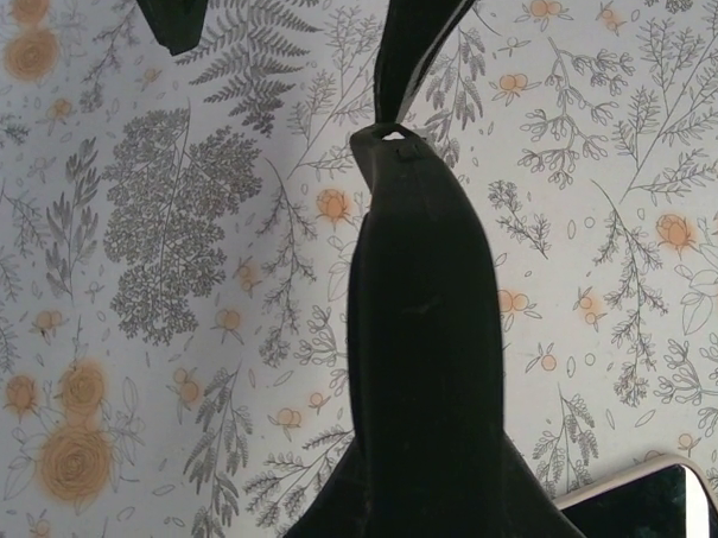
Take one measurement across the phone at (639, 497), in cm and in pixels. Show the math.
True size ≈ 7.6 cm
Edge pixels: (560, 497), (713, 497)
Size in pixels = 713 - 560 = 153 px
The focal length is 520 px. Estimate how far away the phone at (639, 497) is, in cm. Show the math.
Depth = focal length * true size / size in pixels = 520 * 7.6 / 153 = 25.8 cm
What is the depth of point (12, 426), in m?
0.305
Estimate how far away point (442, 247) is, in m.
0.068
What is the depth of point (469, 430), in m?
0.063
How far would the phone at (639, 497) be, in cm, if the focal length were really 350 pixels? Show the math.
Depth = focal length * true size / size in pixels = 350 * 7.6 / 153 = 17.4 cm
